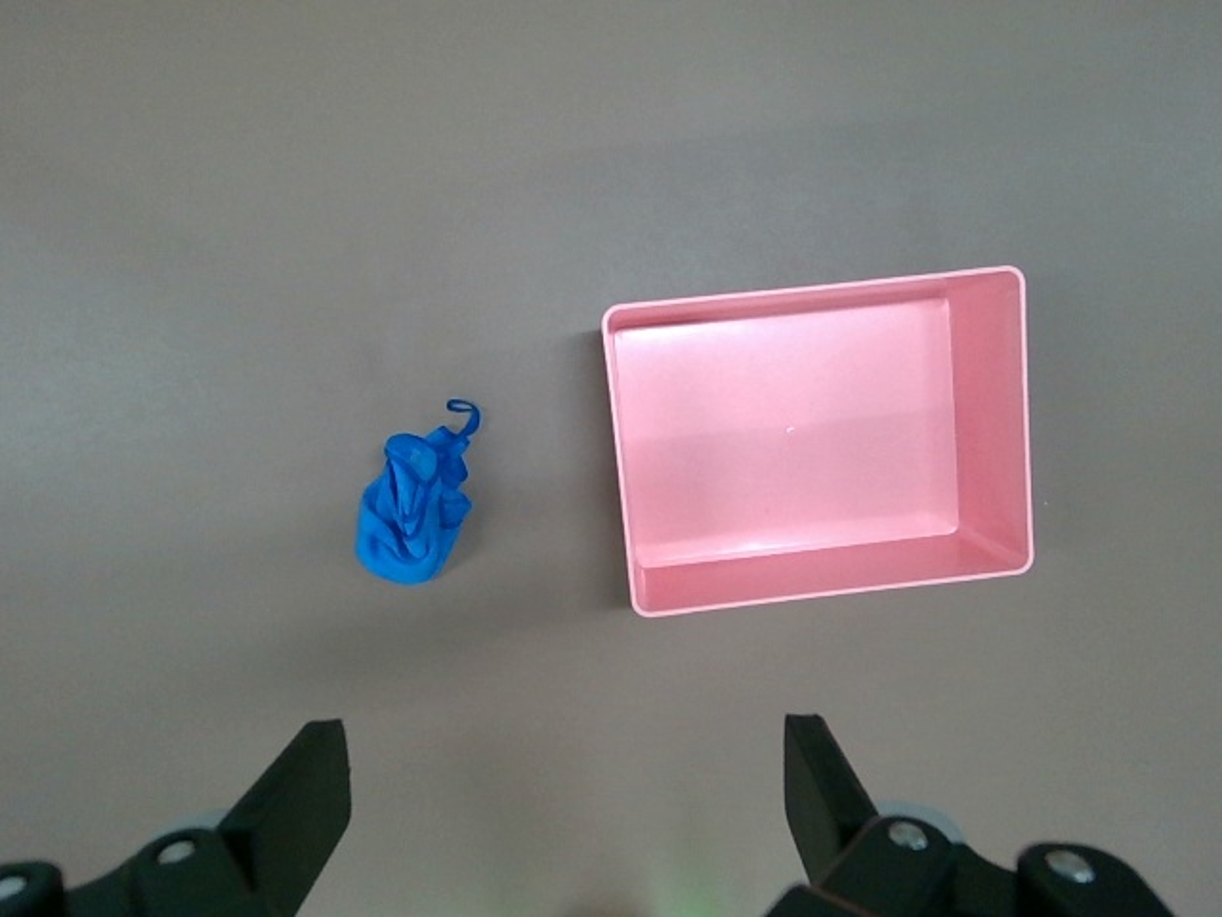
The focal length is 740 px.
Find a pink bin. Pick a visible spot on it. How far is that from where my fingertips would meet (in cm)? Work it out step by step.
Where the fingertips would meet: at (567, 730), depth ≈ 16.4 cm
Pink bin: at (821, 440), depth ≈ 66.3 cm
Forward = object depth - fingertip depth = 66.3 - 16.4 = 49.9 cm
Right of the fingertips ≈ 19.6 cm
Down from the fingertips ≈ -7.9 cm
Straight-line distance = sqrt(forward^2 + right^2 + down^2) = sqrt(49.9^2 + 19.6^2 + (-7.9)^2) = 54.2 cm
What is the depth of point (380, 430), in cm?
65.2
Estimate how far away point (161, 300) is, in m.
0.631
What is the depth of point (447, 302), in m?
0.638
